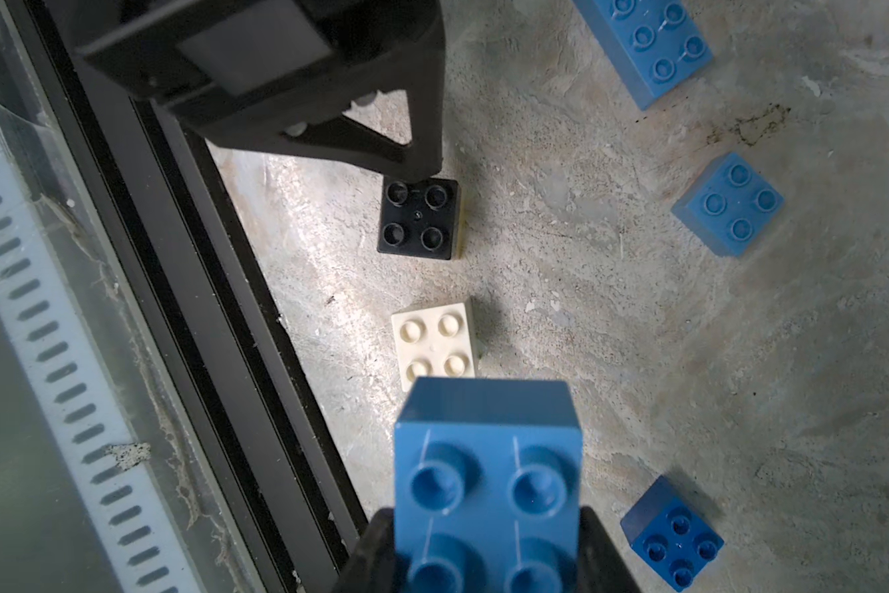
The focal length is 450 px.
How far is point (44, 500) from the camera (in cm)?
23.7
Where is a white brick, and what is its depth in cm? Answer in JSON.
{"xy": [436, 344], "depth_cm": 19.2}
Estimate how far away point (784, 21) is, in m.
0.21
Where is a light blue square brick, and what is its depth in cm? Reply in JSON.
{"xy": [730, 205], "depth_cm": 20.1}
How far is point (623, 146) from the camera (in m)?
0.22
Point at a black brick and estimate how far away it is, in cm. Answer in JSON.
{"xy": [422, 220], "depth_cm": 20.1}
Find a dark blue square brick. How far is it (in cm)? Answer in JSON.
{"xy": [673, 535], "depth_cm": 21.0}
